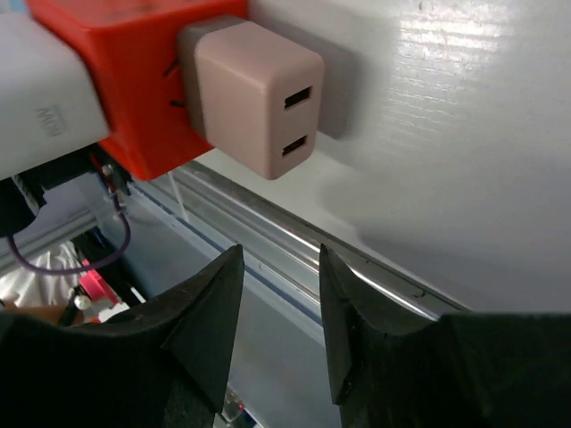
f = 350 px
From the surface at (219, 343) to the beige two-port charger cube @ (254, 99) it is 7.2 cm.
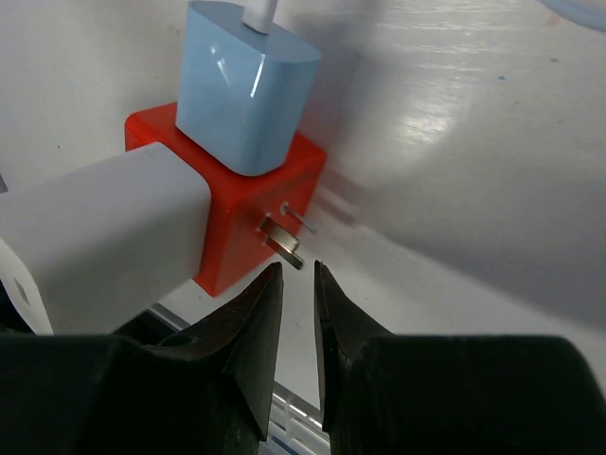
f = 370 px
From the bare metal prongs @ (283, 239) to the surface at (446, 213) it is 6.4 cm.
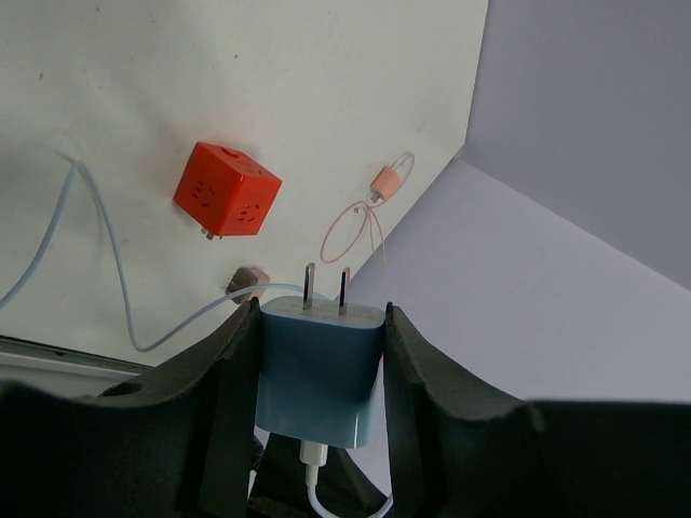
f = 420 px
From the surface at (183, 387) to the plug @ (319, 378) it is 6.7 cm.
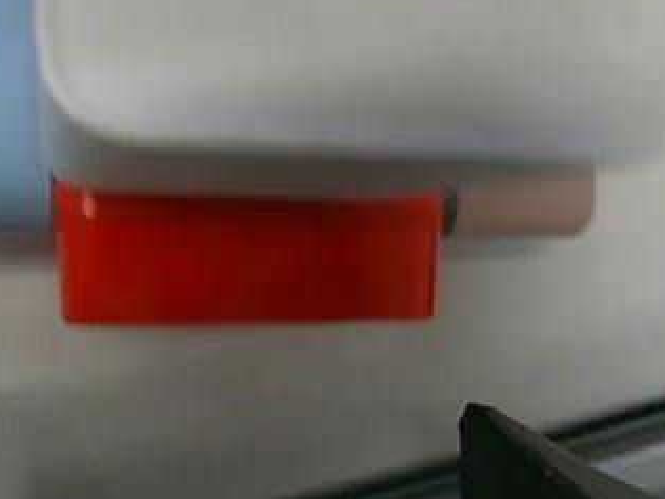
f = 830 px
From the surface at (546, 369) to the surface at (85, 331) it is 11.3 cm.
